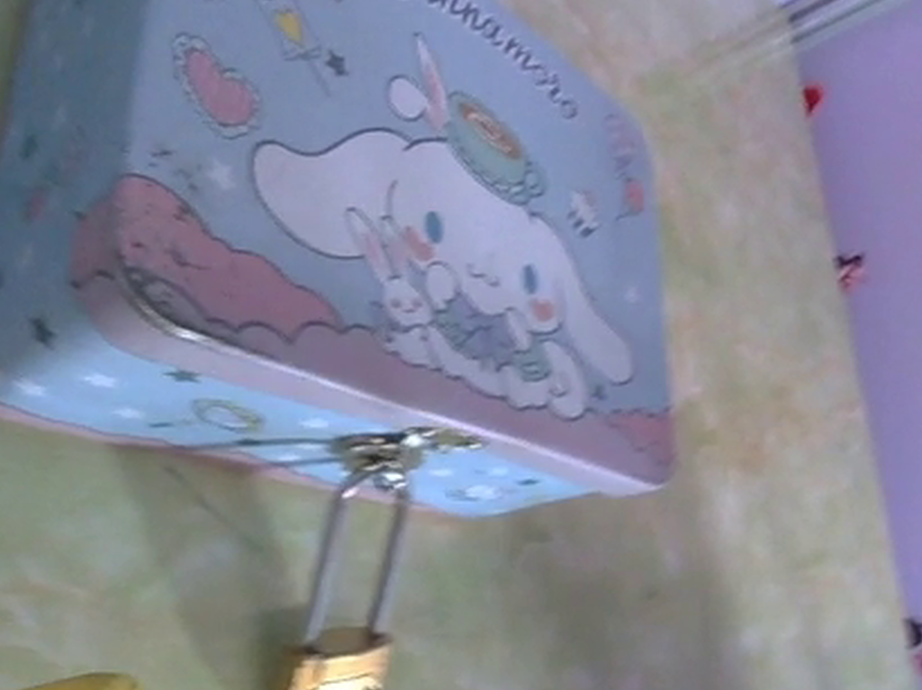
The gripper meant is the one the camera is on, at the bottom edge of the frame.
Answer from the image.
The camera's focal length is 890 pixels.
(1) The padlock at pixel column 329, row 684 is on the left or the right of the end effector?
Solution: left
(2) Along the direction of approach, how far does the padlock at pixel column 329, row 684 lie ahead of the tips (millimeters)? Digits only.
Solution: 84
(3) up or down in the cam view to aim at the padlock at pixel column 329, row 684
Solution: down
